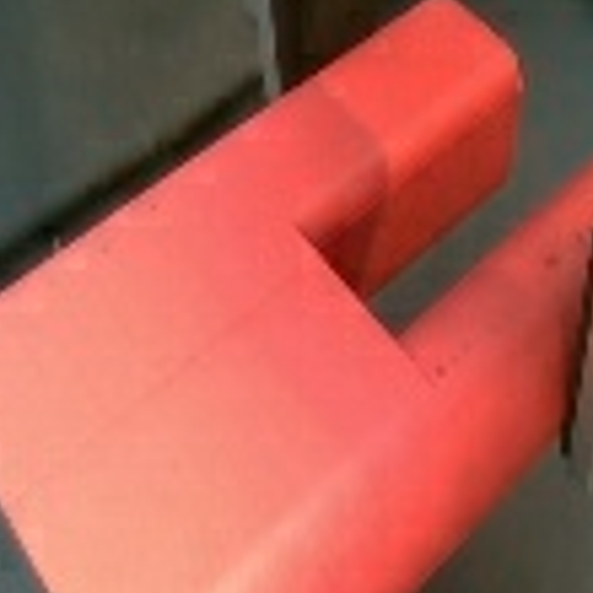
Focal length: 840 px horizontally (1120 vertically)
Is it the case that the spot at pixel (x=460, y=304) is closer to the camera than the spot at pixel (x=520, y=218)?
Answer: Yes
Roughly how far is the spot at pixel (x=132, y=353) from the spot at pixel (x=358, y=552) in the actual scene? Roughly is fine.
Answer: About 4 cm
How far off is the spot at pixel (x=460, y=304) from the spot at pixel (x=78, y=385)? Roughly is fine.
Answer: About 6 cm
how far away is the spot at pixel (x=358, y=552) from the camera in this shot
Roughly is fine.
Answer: About 11 cm
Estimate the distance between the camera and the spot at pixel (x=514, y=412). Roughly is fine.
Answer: About 13 cm
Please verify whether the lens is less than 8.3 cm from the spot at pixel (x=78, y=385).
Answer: No
